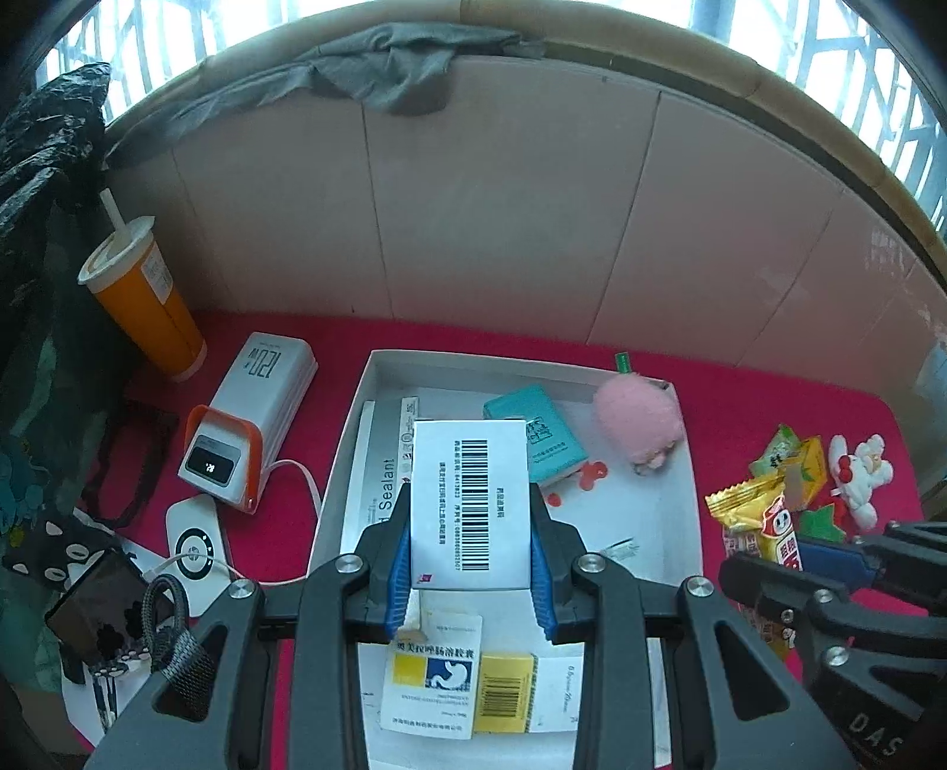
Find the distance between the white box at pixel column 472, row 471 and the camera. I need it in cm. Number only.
9.6
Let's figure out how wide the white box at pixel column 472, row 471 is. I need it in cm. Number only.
3.1
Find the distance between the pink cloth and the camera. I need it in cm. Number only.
31.0
